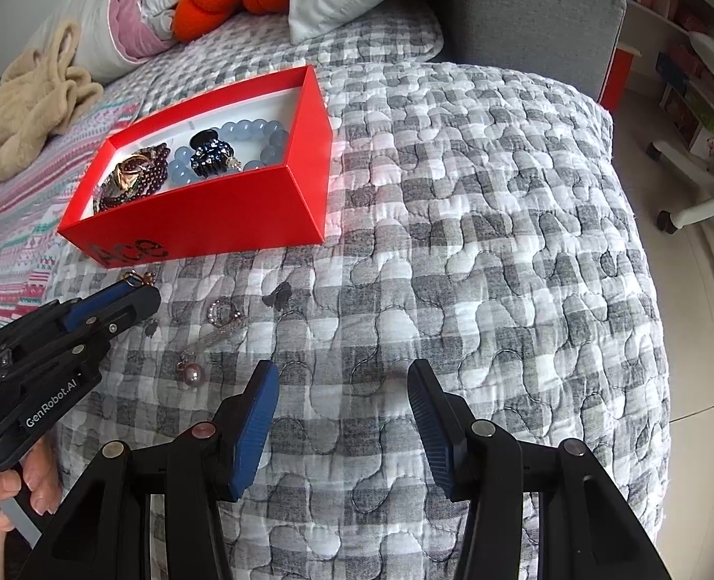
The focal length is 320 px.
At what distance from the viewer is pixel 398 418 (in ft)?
0.408

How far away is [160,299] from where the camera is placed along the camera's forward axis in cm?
16.9

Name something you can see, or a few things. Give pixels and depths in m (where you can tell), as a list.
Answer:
- grey checked quilt (486,246): 0.152 m
- beige garment (25,104)
- grey armrest (527,1)
- pearl pendant (192,375): 0.142 m

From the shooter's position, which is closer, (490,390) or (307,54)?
(490,390)

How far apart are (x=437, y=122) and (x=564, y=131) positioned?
9.9cm

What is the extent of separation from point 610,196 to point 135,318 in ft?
0.986

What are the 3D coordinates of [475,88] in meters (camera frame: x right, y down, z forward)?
(0.096, -0.160, 0.208)

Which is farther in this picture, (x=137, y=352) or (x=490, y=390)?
(x=137, y=352)

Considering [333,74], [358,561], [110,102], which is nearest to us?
[358,561]

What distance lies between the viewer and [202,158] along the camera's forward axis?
0.480ft

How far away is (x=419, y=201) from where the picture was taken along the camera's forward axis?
0.552ft

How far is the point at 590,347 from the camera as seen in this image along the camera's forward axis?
12.2cm

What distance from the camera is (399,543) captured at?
10.0 cm

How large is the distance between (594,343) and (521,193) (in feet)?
0.301

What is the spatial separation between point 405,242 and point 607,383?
0.411ft

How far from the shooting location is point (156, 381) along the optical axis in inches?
5.81

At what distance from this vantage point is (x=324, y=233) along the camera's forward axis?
0.170 meters

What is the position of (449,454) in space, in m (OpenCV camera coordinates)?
(0.024, 0.041, 0.071)
